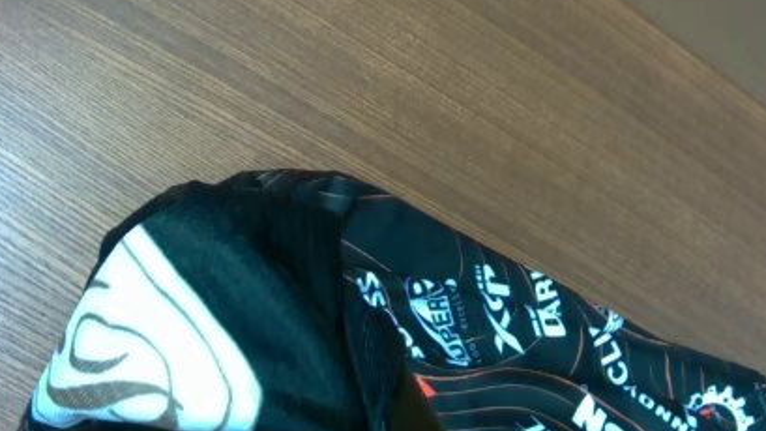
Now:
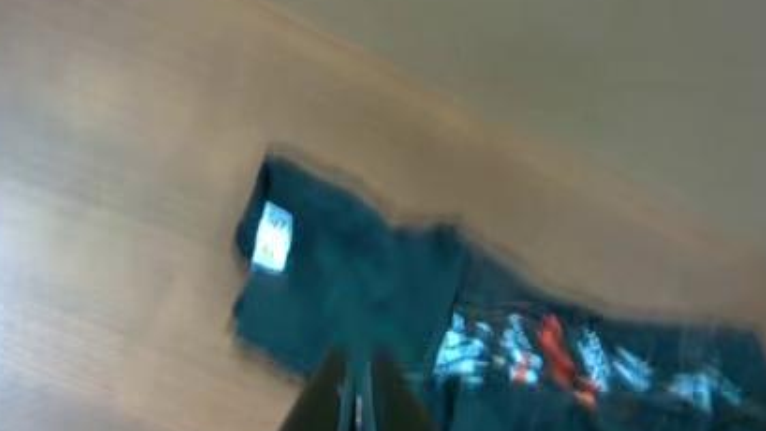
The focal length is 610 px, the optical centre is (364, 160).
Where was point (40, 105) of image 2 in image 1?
out of view
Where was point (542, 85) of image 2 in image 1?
out of view
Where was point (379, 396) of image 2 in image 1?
on the gripper
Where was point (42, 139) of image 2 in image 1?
out of view
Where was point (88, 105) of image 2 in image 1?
out of view
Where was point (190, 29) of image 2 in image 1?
out of view
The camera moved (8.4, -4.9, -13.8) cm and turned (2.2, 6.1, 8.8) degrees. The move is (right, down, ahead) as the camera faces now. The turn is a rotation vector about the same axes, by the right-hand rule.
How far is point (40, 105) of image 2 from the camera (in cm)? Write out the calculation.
Same point in image 1: out of view, so can't triangulate
Depth ≈ 46.7 cm
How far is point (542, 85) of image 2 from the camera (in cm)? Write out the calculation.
Same point in image 1: out of view, so can't triangulate
Depth ≈ 57.6 cm
